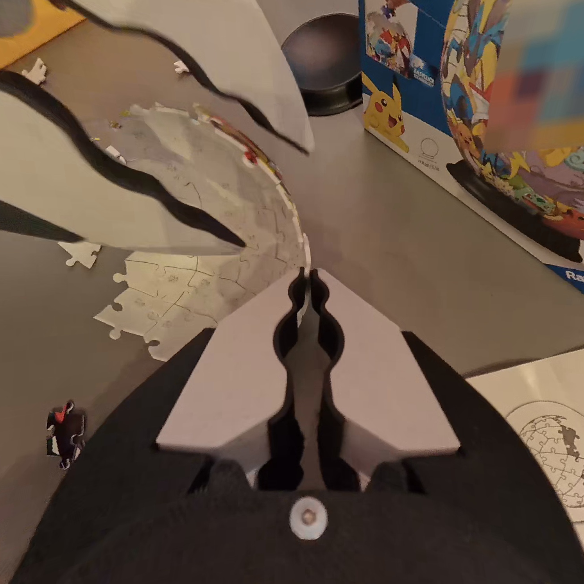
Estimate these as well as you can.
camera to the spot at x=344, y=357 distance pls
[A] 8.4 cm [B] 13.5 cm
[A] 8.4 cm
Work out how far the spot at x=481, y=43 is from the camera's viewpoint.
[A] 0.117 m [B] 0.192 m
[A] 0.117 m
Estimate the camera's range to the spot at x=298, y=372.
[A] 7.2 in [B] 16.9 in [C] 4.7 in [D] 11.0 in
[A] 7.2 in
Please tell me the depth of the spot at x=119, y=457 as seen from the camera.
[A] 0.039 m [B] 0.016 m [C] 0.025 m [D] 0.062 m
[D] 0.062 m
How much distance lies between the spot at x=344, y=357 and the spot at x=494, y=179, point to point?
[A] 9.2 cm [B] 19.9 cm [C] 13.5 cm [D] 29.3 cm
[C] 13.5 cm
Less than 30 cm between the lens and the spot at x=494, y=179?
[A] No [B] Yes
[B] Yes
